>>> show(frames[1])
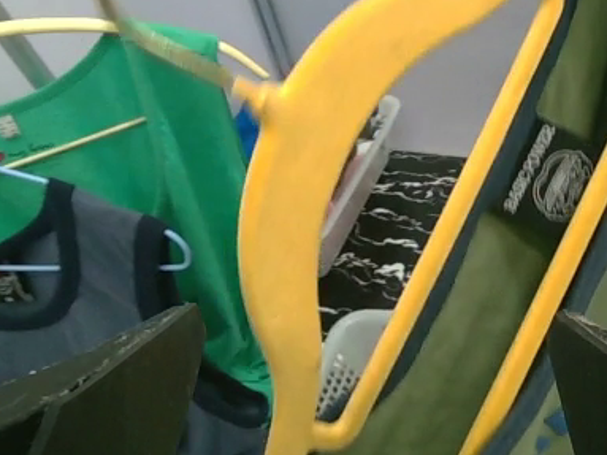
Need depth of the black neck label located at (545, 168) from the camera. 200mm
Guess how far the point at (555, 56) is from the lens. 196mm
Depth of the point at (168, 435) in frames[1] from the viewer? 130mm
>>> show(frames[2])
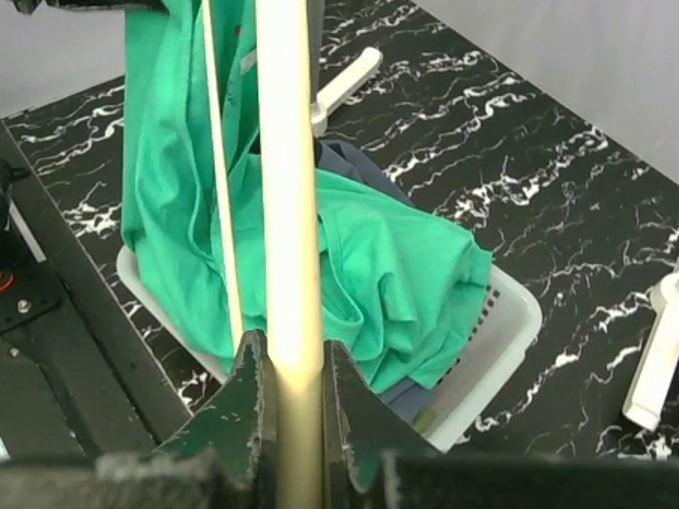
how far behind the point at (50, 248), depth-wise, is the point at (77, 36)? 184mm
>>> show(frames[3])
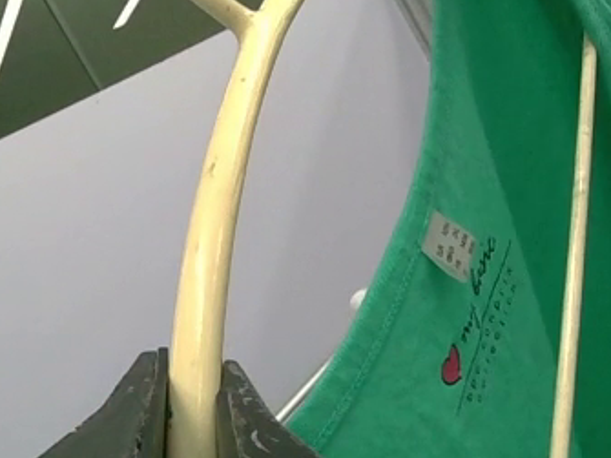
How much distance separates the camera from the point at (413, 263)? 217mm
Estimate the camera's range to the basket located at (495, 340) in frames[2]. 585mm
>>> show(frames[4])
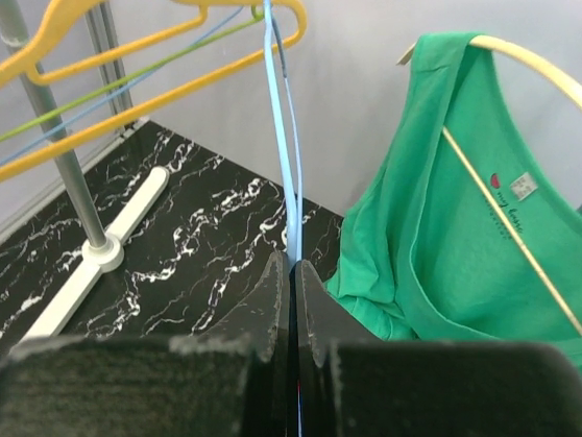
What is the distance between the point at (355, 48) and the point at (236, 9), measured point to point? 176mm
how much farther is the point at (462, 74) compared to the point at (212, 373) 318mm
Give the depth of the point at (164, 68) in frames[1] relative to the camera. 511mm
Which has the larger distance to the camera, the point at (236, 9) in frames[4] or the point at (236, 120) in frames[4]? The point at (236, 120) in frames[4]
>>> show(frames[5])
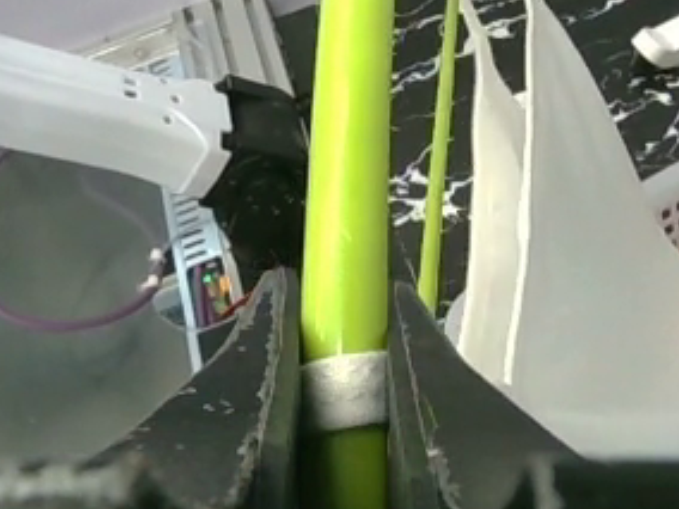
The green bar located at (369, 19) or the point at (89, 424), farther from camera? The point at (89, 424)
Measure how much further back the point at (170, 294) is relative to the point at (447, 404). 629mm
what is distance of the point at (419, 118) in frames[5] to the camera 757mm
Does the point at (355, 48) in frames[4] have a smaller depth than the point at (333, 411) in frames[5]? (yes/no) No
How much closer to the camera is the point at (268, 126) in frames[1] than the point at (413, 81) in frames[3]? 973mm
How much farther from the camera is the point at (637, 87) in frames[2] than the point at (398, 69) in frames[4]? 303mm
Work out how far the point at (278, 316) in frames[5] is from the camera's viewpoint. 122mm
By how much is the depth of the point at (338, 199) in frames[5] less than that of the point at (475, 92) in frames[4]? 223mm
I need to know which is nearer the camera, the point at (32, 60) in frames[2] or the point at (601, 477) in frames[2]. The point at (601, 477) in frames[2]
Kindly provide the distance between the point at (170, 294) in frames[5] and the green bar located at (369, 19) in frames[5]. 606mm
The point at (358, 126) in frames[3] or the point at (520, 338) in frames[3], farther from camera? The point at (358, 126) in frames[3]
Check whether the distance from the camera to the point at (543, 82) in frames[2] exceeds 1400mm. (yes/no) No
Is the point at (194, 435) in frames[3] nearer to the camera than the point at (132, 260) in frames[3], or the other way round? The point at (194, 435) in frames[3]
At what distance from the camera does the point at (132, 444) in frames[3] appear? 90mm
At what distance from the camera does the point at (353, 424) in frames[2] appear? 89mm
